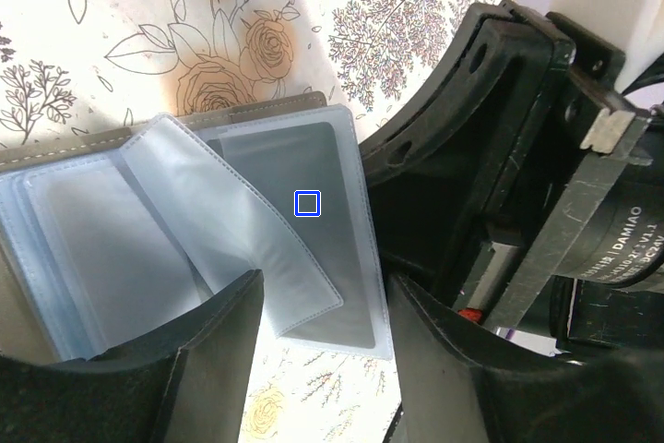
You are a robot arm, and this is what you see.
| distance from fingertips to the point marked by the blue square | 1.3 inches |
